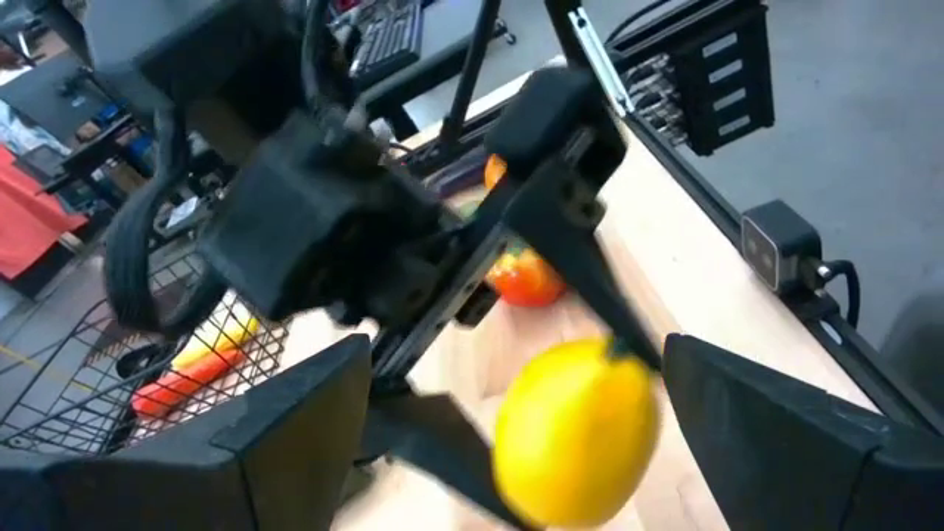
1. Question for the scene: gripper goes 4.2 centimetres ahead in its facing direction — is the lemon at column 578, row 413 still beyond it? Reply YES or NO.
NO
2. left or right of the jaws: the lemon at column 578, row 413
right
